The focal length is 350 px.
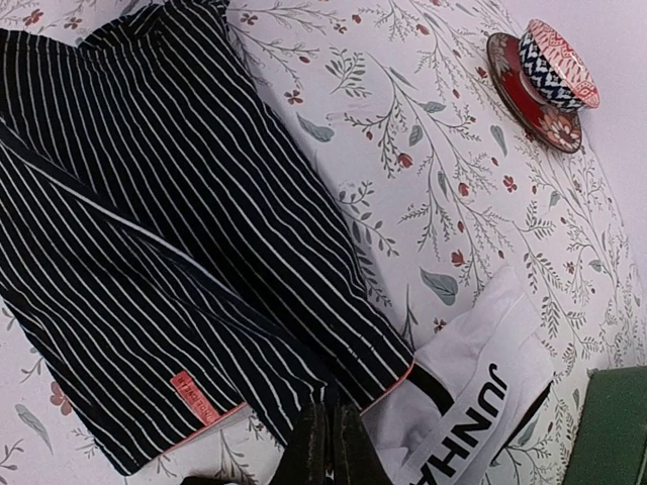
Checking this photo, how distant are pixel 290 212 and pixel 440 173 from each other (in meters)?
0.123

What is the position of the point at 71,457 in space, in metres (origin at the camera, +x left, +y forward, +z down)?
(0.134, 0.121, 0.114)

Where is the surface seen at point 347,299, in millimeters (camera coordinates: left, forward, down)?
(-11, 173, 30)

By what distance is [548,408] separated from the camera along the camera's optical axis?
0.226 metres

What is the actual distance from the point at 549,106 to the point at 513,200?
165 millimetres

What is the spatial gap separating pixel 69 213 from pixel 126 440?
0.119 meters

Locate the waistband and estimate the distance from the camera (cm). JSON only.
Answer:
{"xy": [370, 390], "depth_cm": 16.4}

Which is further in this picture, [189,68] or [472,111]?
[472,111]

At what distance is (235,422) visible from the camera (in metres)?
0.157

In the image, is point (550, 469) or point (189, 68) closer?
point (189, 68)

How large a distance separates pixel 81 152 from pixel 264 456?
0.196m

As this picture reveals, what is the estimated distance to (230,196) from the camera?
0.177 metres

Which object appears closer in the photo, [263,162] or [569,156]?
[263,162]

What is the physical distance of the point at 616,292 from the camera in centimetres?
30.1

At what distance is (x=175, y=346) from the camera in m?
0.151

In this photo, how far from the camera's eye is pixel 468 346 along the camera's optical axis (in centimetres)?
18.9

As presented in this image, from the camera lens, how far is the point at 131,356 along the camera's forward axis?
0.143 metres

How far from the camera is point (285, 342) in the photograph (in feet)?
0.509
